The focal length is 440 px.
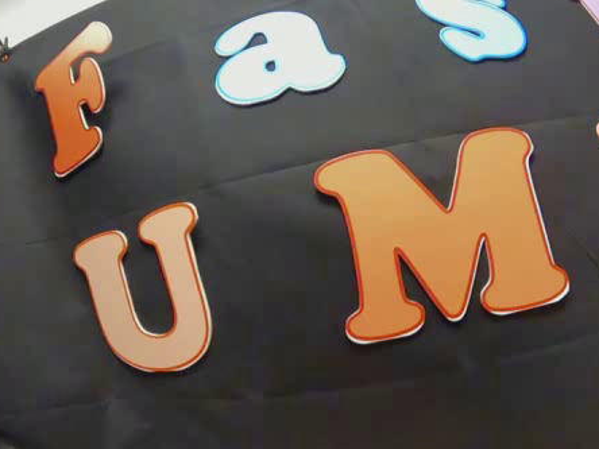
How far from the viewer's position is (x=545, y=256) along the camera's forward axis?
0.619m

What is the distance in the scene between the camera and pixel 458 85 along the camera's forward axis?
720mm

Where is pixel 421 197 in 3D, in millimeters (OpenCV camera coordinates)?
(204, -54, 698)

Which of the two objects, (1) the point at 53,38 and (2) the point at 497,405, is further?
(1) the point at 53,38

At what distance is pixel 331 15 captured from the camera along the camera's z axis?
810 millimetres

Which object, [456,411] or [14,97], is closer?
[456,411]

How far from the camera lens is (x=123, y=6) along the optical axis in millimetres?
928

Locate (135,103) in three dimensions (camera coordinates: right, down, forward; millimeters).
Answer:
(-340, -312, 863)

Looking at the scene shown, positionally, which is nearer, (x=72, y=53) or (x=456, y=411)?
(x=456, y=411)

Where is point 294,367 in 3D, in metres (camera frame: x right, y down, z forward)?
(-0.001, 0.275, 0.703)

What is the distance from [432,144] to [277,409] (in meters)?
0.583

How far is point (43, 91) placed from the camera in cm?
90.3

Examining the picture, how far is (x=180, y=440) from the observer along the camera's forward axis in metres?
0.714

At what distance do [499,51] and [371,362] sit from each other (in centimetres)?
68.9

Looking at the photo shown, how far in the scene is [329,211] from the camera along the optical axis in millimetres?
736

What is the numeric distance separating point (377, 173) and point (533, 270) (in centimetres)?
31.6

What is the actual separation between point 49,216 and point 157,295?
13.35 inches

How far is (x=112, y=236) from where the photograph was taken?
0.802 m

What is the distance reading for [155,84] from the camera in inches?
34.11

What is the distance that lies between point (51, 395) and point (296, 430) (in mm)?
527

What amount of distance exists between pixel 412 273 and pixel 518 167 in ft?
0.906
